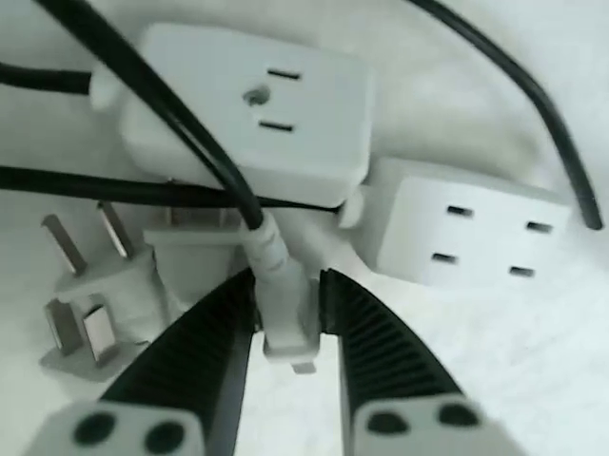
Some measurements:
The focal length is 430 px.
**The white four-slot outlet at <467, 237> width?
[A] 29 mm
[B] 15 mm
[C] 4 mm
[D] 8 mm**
A

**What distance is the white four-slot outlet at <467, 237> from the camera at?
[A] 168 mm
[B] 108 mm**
B

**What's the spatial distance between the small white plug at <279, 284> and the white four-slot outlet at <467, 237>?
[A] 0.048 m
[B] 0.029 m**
A

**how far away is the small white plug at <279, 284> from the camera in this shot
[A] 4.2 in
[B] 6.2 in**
A

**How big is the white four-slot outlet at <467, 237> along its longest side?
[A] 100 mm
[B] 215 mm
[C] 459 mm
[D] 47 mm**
D

